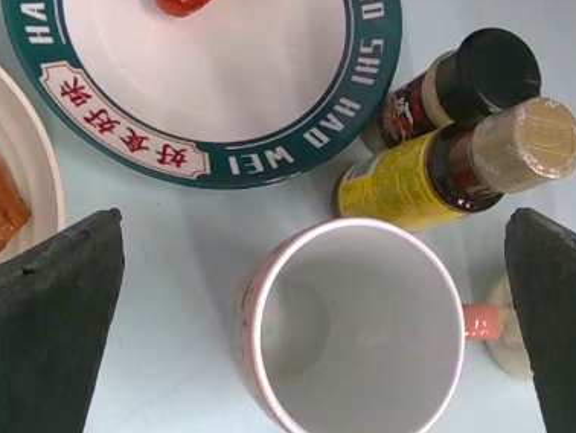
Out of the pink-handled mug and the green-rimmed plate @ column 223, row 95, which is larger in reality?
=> The green-rimmed plate
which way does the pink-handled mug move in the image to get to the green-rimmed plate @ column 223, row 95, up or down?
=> Up
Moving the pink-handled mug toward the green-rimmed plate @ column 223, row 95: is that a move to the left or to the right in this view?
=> Left
